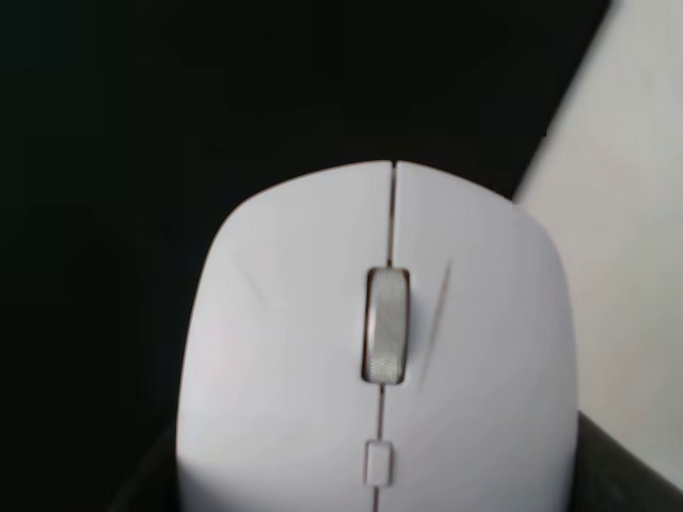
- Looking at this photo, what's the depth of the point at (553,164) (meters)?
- 0.222 meters
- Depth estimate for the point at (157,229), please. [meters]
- 0.207 meters
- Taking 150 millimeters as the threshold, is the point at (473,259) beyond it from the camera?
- no
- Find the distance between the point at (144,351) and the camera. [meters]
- 0.221 meters
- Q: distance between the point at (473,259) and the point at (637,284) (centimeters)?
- 15.9 centimeters
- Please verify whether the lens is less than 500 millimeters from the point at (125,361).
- yes
